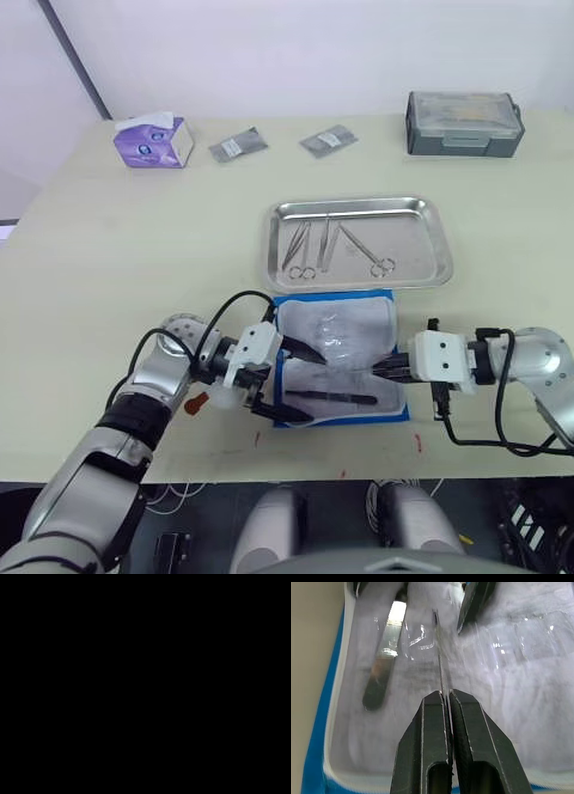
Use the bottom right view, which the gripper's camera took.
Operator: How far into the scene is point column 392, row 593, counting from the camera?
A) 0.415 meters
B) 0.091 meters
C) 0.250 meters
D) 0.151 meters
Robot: D) 0.151 meters
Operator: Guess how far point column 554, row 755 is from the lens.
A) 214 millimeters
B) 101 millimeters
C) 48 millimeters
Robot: B) 101 millimeters
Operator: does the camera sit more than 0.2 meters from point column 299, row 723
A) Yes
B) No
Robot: B) No
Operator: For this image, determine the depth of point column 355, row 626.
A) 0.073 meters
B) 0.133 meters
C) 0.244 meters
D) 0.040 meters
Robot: B) 0.133 meters
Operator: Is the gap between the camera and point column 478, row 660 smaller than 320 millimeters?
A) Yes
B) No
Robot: A) Yes
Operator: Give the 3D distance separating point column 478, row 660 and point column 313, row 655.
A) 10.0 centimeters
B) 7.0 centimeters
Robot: A) 10.0 centimeters
